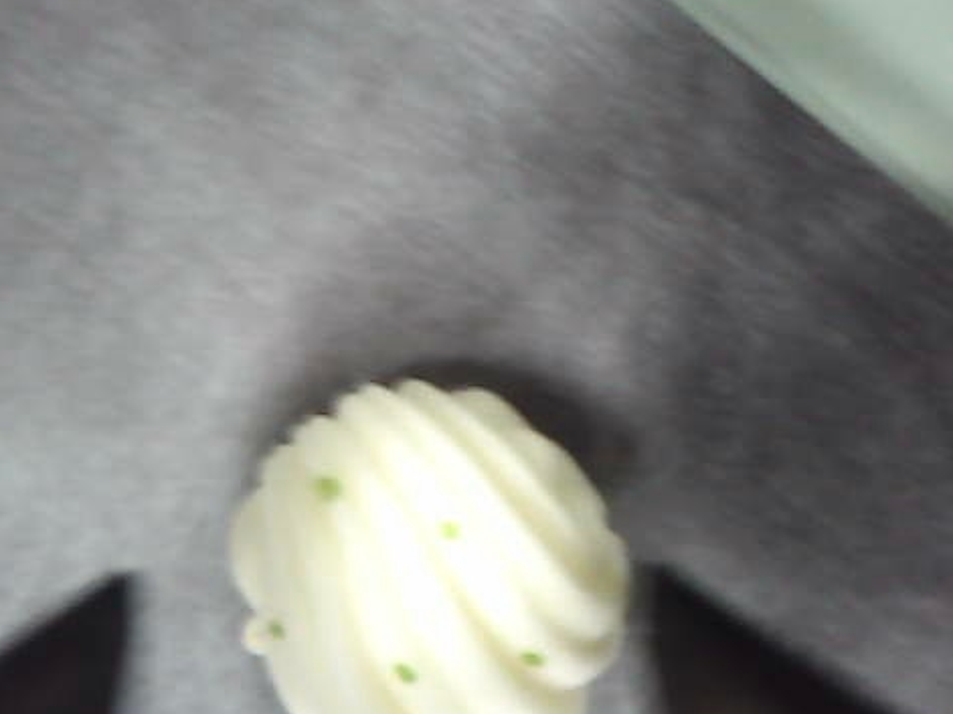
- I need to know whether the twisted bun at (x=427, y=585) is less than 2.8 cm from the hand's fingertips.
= Yes.
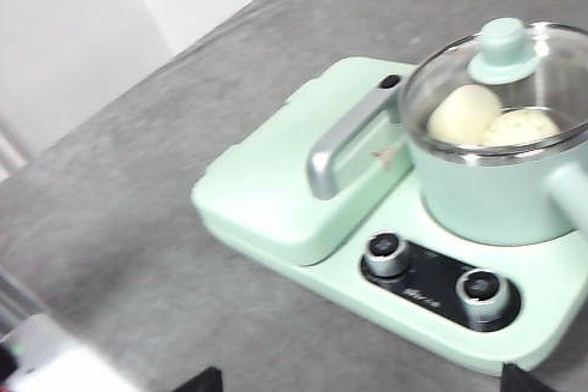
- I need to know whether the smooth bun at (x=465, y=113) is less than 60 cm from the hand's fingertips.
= Yes.
